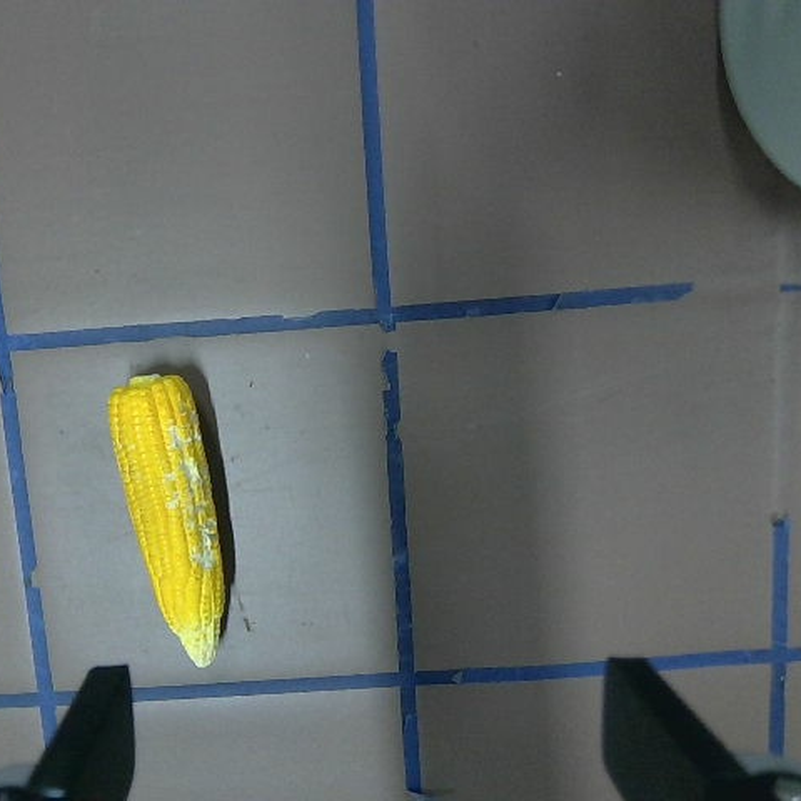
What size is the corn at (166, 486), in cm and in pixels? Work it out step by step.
Real size ≈ 18.6 cm
Opposite edges: (144, 375), (202, 667)
Size in the image = √((202 − 144)² + (667 − 375)²) = 298 px
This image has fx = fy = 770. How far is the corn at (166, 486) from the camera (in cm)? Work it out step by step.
Depth = focal length × real size ÷ size in the image = 770 × 18.6 ÷ 298 = 48.1 cm
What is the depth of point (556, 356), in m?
0.470
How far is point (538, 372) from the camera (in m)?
0.472
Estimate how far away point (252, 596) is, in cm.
50.1
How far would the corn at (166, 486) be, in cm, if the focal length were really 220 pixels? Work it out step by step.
Depth = focal length × real size ÷ size in the image = 220 × 18.6 ÷ 298 = 13.7 cm
